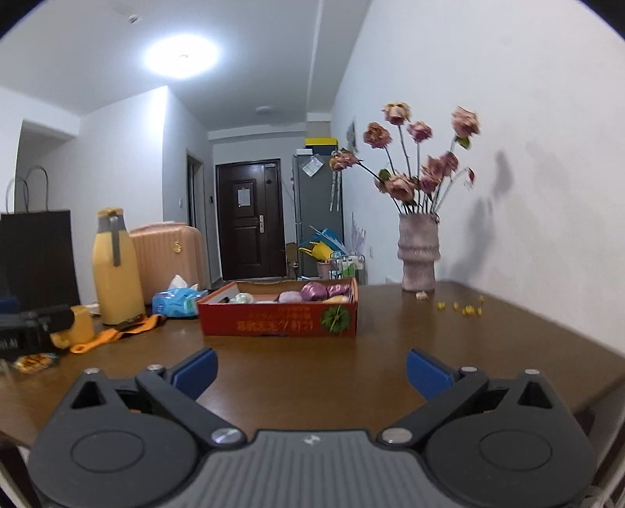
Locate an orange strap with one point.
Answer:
[117,332]

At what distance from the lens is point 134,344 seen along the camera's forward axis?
0.523 meters

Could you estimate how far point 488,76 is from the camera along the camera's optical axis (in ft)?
1.862

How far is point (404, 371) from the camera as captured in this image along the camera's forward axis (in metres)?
0.401

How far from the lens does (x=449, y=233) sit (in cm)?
100.5

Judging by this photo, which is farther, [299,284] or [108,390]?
[299,284]

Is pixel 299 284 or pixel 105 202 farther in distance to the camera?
pixel 105 202

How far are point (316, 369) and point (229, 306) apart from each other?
0.225 m

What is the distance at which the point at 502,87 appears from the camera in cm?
53.2

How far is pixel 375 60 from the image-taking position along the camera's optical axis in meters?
1.469

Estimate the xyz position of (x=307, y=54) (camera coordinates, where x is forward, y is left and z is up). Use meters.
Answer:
(2.245, 0.061, 2.272)

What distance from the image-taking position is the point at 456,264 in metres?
0.975

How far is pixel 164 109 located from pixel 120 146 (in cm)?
65.4

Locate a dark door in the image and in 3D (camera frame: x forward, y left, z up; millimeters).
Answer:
(250,219), at (4922, 1103, 1097)

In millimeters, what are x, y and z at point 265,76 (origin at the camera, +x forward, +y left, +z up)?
(2654, 542, 2333)

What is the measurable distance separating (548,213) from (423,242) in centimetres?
38.3

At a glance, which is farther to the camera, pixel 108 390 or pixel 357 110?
pixel 357 110

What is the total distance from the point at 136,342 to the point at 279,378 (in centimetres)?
36.1

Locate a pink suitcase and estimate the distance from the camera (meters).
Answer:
(172,258), 0.778 meters

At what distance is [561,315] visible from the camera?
0.475m
